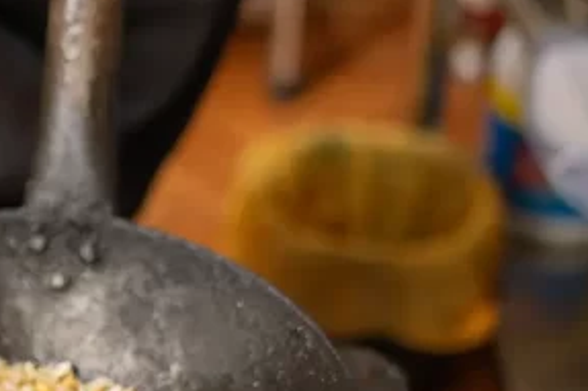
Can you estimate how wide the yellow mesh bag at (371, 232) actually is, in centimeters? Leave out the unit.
24
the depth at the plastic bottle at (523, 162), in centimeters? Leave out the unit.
185
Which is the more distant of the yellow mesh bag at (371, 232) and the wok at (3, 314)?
yellow mesh bag
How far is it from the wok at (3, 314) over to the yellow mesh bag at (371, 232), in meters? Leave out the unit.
0.81
